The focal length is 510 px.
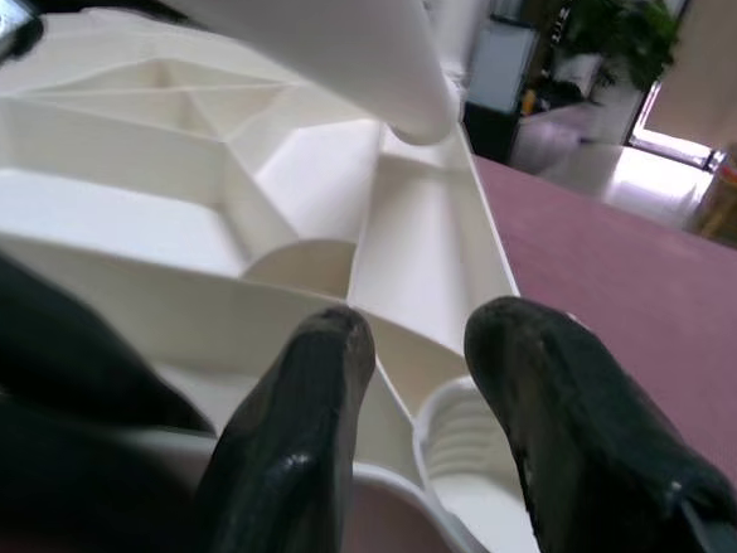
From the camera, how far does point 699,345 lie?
24.8 centimetres

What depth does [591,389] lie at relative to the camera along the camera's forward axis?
0.066 meters

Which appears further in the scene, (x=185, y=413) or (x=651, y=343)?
(x=651, y=343)

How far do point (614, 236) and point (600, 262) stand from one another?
0.058 metres

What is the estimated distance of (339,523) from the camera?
0.064 metres

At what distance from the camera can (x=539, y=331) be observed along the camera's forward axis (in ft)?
0.244

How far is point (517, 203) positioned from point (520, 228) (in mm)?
46

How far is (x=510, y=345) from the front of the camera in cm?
8.0

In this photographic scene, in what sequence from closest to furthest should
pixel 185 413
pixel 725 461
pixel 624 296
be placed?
pixel 185 413
pixel 725 461
pixel 624 296

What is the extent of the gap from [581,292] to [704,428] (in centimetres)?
9.5

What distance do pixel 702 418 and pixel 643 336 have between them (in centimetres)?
5.5

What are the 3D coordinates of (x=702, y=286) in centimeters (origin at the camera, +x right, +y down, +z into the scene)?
(21.0, 0.6, 31.2)

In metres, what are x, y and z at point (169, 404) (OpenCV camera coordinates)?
(-0.040, 0.026, 0.104)

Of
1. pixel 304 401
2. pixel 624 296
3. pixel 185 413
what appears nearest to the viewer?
pixel 304 401

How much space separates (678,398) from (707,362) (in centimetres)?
4.5

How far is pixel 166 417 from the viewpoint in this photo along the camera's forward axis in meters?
0.102

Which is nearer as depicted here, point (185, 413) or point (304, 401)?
point (304, 401)

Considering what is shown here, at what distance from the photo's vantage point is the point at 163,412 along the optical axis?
0.101 m

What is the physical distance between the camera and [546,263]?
292mm

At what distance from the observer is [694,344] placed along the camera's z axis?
24.8 centimetres

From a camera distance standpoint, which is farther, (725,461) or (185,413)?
(725,461)

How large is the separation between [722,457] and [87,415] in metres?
0.203

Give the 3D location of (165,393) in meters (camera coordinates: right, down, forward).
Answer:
(-0.042, 0.024, 0.105)
